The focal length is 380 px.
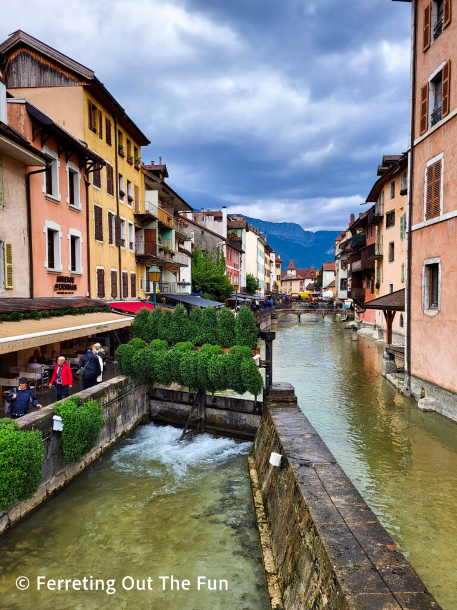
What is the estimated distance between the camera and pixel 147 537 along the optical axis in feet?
26.1

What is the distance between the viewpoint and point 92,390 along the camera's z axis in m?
11.7

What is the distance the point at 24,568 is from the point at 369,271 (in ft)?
142

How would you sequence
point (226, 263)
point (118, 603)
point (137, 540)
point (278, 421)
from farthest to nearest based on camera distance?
point (226, 263) → point (278, 421) → point (137, 540) → point (118, 603)

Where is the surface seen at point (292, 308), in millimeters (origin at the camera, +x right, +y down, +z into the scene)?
(12013, 726, 71000)

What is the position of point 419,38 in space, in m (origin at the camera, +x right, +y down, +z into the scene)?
(7.97, -11.13, 15.80)

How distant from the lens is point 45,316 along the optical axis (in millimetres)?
14172

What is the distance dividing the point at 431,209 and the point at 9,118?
54.9 feet

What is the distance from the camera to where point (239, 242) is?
69.0 m

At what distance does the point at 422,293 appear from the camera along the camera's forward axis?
15.4 metres

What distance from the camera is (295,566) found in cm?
575

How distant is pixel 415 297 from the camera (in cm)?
1628

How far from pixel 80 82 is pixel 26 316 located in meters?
13.1

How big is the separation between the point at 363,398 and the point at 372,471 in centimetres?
785

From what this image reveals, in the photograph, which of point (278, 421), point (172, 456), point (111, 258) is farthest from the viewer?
point (111, 258)

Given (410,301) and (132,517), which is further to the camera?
(410,301)

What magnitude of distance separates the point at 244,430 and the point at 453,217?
10.4 meters

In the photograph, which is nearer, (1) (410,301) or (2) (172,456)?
(2) (172,456)

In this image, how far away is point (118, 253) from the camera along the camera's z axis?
23438mm

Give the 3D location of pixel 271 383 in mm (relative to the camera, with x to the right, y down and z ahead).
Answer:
(1467, 2660, 12852)

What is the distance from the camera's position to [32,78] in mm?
19781

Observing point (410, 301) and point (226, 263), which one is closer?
point (410, 301)

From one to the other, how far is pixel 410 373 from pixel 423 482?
7.79 meters
